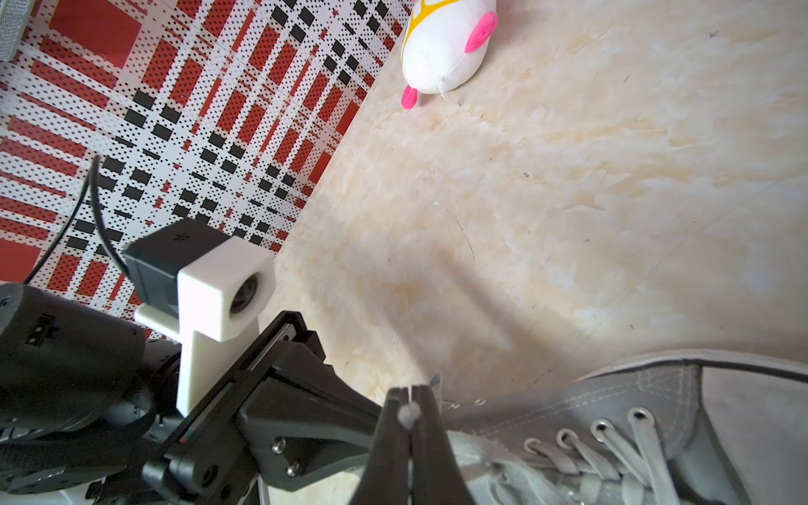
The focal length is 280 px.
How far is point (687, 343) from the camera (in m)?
0.151
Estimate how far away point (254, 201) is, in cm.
57.6
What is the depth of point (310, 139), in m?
0.585
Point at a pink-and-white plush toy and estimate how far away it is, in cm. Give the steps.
Location: (446, 47)
Endpoints: (401, 54), (485, 54)
Size in pixels = 485 - 401 = 84 px
Physical size ≈ 9.5 cm
Depth = focal length * physical size / size in pixels = 280 * 9.5 / 84 = 31.7 cm
